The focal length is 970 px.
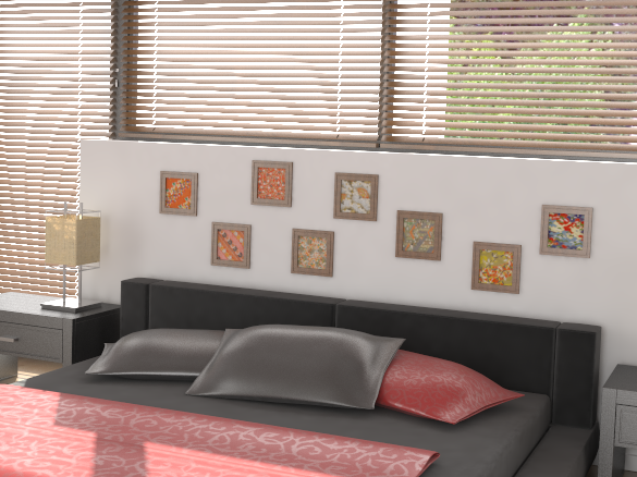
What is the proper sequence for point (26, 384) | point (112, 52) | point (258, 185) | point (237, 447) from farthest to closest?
1. point (112, 52)
2. point (258, 185)
3. point (26, 384)
4. point (237, 447)

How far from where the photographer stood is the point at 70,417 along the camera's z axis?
10.3 feet

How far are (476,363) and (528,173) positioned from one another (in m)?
0.78

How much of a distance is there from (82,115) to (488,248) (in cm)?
239

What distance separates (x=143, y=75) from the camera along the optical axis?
488 cm

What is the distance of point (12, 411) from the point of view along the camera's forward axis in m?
3.21

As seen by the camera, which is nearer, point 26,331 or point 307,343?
point 307,343

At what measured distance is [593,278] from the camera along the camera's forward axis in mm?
3767

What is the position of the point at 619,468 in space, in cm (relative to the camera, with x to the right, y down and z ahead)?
(111, 85, 356)

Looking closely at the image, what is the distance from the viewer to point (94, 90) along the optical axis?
5046 mm

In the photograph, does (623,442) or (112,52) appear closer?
(623,442)

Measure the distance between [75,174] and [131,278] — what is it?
77 cm

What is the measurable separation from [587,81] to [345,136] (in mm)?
1128

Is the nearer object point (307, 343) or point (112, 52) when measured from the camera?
point (307, 343)

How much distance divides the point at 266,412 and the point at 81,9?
2.67 metres

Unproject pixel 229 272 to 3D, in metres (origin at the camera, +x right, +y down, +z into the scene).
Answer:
(-0.41, 0.16, 4.46)

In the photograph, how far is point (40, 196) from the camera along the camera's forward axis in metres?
5.24

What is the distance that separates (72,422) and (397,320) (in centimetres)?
139

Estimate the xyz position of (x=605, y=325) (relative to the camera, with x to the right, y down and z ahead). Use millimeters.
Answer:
(1132, 341, 3762)

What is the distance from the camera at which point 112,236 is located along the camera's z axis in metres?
4.71

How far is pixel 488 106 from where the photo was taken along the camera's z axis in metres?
4.23

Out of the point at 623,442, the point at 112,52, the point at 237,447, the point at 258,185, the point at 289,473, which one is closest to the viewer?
the point at 289,473

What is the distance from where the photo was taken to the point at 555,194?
3800mm
